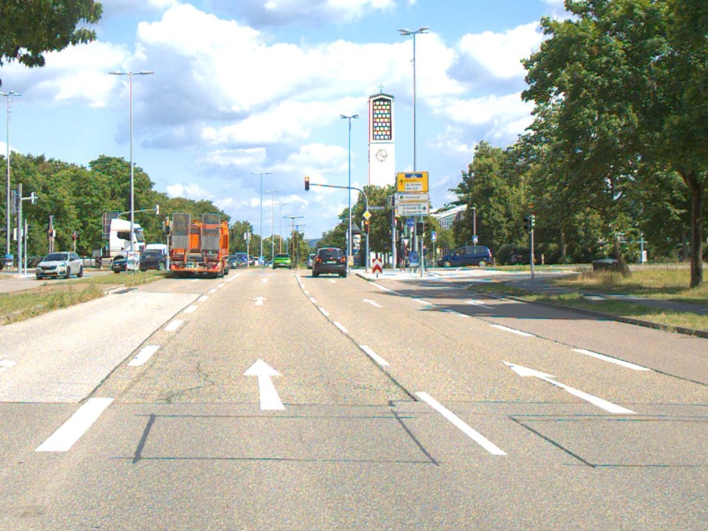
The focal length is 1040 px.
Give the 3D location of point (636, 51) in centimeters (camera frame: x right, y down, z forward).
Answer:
(935, -677, 3529)

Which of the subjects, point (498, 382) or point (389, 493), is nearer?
point (389, 493)

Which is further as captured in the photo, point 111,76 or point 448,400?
point 111,76

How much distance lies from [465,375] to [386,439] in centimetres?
503

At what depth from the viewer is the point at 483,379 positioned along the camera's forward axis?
43.1ft

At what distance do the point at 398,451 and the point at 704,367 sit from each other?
8.52 meters

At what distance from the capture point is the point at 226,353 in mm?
15788

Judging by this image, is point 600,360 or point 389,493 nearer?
point 389,493

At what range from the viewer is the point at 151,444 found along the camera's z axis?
26.9 feet

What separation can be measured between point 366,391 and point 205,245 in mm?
41314

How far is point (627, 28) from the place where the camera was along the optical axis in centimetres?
3853

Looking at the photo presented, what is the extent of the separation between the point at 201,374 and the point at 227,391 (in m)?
1.77

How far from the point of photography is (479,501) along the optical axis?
667cm

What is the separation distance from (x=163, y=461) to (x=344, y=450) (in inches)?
56.0

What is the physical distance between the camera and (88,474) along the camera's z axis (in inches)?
275

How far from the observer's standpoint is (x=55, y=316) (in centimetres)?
2358

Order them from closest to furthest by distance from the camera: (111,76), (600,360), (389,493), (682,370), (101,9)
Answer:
(389,493), (682,370), (600,360), (101,9), (111,76)

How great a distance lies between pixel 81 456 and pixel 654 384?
799 centimetres

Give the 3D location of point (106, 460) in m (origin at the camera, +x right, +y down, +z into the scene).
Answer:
(-1.81, 1.36, 7.53)

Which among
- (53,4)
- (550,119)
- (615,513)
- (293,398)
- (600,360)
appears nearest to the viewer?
(615,513)

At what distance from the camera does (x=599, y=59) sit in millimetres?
33822

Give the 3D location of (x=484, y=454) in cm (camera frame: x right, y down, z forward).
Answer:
(100, 139, 815)

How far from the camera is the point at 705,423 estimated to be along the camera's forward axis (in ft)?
33.2
